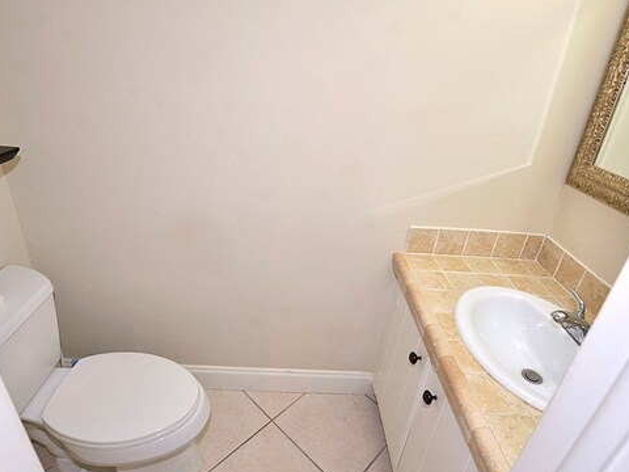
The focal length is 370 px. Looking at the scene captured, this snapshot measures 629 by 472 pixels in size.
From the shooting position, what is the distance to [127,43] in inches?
42.4

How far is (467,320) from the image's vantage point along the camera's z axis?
106cm

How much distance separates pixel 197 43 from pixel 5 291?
102cm

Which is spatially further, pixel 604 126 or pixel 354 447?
pixel 354 447

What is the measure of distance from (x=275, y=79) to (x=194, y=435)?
1.19 meters

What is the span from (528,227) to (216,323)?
1.31 m

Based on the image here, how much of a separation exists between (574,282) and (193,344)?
1.50 meters

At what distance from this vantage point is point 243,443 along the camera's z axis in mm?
1545

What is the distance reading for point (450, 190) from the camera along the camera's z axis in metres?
1.35

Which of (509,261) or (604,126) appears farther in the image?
(509,261)

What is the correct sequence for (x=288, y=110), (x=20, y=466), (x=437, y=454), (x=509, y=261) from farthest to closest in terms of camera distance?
(x=509, y=261), (x=288, y=110), (x=437, y=454), (x=20, y=466)

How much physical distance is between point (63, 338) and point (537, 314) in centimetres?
186

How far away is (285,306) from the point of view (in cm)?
156

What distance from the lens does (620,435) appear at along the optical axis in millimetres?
375

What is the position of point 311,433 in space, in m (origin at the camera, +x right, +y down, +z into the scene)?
(-0.02, 0.86, 1.61)

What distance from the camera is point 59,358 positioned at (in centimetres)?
135

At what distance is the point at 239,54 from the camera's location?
43.7 inches

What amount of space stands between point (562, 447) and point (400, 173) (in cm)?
98

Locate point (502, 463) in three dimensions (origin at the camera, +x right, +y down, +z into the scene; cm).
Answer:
(36, 43, 71)

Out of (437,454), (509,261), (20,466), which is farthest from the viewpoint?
(509,261)

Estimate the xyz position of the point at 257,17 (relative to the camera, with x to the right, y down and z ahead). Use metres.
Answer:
(-0.17, -0.64, 1.07)

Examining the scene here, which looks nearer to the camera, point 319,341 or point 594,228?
point 594,228

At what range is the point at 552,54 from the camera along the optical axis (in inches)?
45.3
